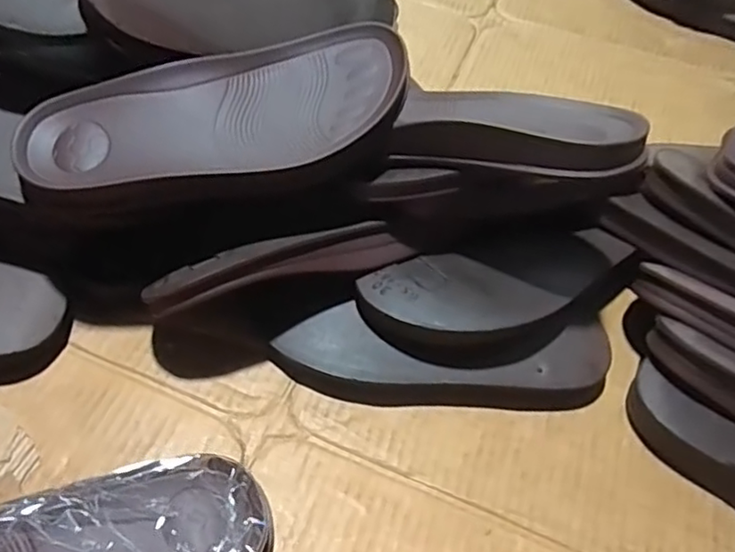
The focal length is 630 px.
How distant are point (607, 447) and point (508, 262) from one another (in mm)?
114

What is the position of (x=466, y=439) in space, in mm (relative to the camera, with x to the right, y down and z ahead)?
(51, 88, 334)

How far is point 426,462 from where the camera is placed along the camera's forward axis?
32.1 centimetres

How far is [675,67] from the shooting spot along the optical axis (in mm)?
612

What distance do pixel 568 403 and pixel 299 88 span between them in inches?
8.90

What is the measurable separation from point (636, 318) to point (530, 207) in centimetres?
10.0

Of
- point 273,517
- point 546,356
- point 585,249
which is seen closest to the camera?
point 273,517

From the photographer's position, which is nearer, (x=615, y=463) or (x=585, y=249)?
(x=615, y=463)

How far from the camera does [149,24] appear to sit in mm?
317

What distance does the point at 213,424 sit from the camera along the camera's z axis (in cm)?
31.5

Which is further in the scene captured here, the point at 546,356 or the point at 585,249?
the point at 585,249

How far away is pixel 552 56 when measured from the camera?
60.4 centimetres

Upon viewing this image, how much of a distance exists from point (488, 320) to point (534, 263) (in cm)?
6.5

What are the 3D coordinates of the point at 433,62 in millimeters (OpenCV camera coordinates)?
(54, -184, 571)

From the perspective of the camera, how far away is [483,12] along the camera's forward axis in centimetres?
64.3

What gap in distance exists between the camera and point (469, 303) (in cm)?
33.8

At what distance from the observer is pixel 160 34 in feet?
1.050

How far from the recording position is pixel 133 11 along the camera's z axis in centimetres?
31.2

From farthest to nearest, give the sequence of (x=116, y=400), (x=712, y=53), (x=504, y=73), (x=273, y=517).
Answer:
1. (x=712, y=53)
2. (x=504, y=73)
3. (x=116, y=400)
4. (x=273, y=517)

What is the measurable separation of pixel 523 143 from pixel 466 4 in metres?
0.363

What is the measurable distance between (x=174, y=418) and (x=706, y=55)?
23.06 inches

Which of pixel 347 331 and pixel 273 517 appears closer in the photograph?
pixel 273 517

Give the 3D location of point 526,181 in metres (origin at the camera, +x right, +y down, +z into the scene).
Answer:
(0.088, -0.053, 0.375)
